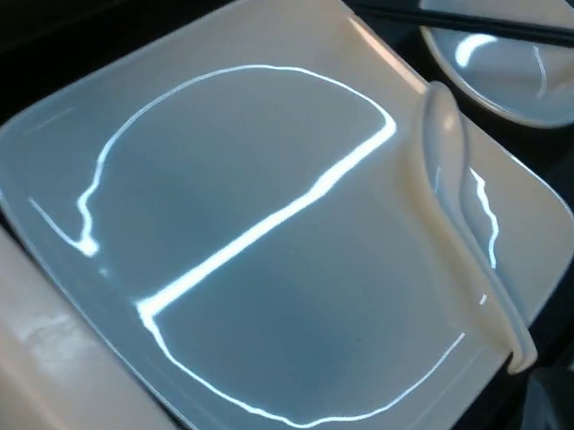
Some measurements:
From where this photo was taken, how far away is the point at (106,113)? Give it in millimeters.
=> 352
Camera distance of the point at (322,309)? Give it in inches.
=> 13.3
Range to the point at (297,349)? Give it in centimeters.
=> 32.2
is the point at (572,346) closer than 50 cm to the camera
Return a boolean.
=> true
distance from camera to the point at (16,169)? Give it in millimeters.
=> 322
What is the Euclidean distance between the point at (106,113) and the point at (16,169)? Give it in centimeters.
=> 5.3
